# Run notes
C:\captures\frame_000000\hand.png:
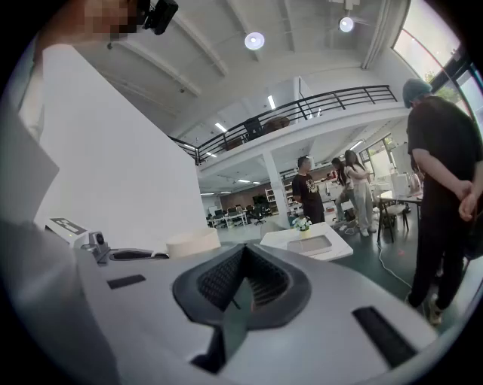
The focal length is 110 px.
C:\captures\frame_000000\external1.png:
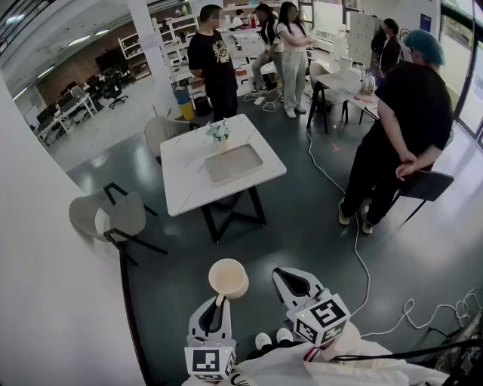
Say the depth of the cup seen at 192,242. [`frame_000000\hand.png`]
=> 0.14 m.
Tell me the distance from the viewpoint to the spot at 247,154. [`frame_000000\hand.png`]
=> 3.31 m.
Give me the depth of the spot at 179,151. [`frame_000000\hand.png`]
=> 1.51 m.
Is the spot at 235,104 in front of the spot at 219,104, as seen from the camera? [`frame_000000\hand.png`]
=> No.
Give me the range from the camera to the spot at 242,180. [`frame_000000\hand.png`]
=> 6.12 m.
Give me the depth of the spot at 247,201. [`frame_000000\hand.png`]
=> 7.11 m.
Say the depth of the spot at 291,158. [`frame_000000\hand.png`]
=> 4.83 m.
